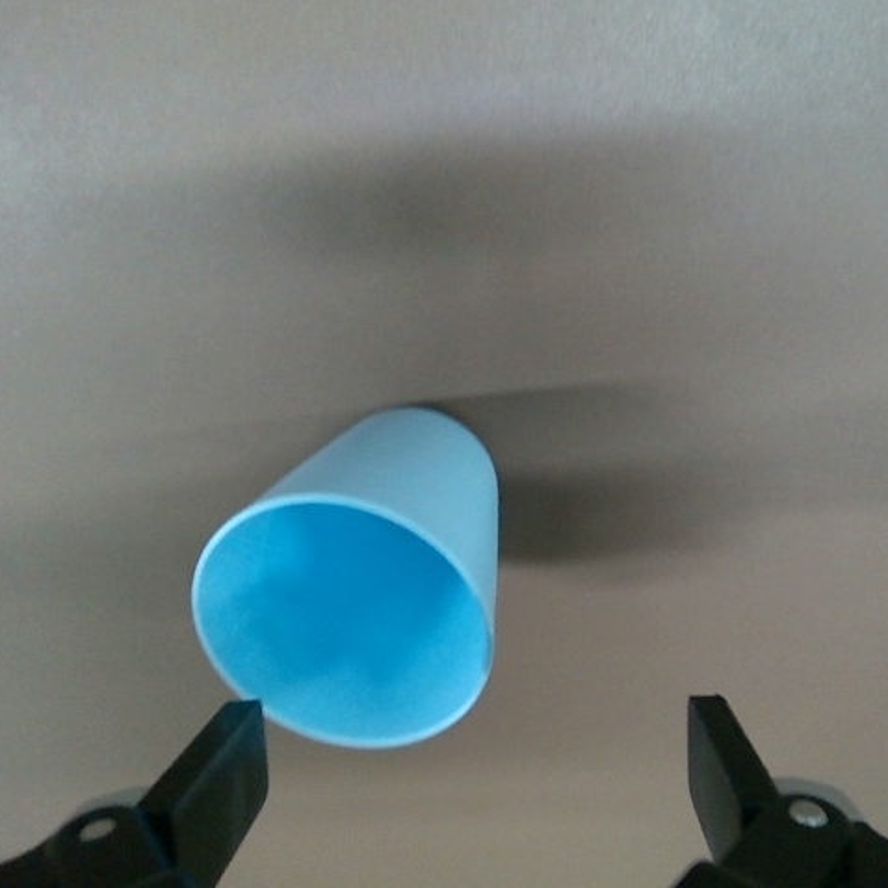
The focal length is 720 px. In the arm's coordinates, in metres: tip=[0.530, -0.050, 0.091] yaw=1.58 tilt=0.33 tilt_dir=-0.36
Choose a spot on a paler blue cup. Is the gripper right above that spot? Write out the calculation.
Paler blue cup: at (346, 591)
Spot straight below the gripper: (490, 658)
Error right in the picture: about -0.054 m
Error up in the picture: about -0.016 m, ignoring height (the point only appears above the landing spot because of the viewpoint)
Picture right, in the arm's axes = (cos(yaw), sin(yaw)) = (cos(1.58), sin(1.58)) = (-0.009, 1.000)
Picture up, in the arm's axes = (-sin(yaw), cos(yaw)) = (-1.000, -0.009)
Move = error right * picture right + error up * picture up = -0.054 * (-0.009, 1.000) + (-0.016) * (-1.000, -0.009) = (0.016, -0.054) m
Target = tip + move = (0.530, -0.050) + (0.016, -0.054) = (0.546, -0.104) m
Length of the move = sqrt(0.016^2 + (-0.054)^2) = 0.056 m
Lined up (within 0.02 m)? 0.056 >= 0.02, so no
